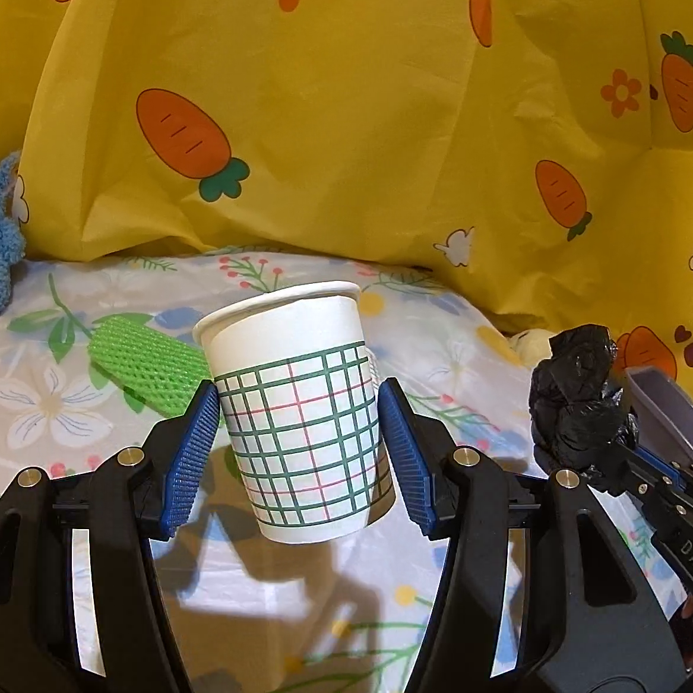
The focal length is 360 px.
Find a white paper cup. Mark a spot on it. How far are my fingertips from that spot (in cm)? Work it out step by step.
Where the fingertips would meet: at (298, 393), depth ≈ 13.1 cm
White paper cup: at (288, 356), depth ≈ 9.8 cm
Forward = object depth − fingertip depth = 9.8 − 13.1 = -3.3 cm
Right of the fingertips ≈ -0.2 cm
Down from the fingertips ≈ -1.9 cm
Distance = √(forward² + right² + down²) = √((-3.3)² + (-0.2)² + (-1.9)²) = 3.8 cm
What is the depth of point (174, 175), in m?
0.395
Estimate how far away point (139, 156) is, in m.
0.358
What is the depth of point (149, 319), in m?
0.318
